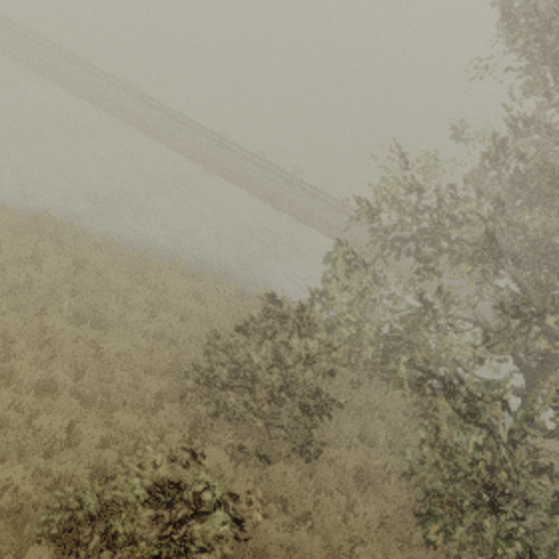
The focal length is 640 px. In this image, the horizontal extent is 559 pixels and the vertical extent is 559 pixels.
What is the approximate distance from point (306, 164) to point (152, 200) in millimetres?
22787

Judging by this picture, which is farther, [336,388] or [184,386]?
[336,388]

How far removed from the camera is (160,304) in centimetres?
1673

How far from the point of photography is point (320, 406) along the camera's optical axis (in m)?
13.1

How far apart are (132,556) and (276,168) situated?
2843 centimetres

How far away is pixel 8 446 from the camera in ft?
35.2

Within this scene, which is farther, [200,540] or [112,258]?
[112,258]

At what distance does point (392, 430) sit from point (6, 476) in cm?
1009

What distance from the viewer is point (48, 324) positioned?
45.1ft

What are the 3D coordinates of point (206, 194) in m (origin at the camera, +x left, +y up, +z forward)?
(3.28, 3.95, 28.35)

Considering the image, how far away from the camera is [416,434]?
58.5 ft

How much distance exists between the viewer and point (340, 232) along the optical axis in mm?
31635

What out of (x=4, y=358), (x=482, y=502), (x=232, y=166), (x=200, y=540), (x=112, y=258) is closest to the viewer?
(x=200, y=540)

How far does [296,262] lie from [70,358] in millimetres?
14187

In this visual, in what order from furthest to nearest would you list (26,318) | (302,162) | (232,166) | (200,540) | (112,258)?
(302,162) → (232,166) → (112,258) → (26,318) → (200,540)

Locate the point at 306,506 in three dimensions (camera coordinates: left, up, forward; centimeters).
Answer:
(-50, -407, 1275)

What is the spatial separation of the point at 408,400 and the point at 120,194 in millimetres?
12424

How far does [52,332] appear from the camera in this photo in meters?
13.9

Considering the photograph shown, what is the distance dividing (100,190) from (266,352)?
1241 centimetres

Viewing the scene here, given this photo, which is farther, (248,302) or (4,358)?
(248,302)

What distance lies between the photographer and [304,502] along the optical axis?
1295 centimetres
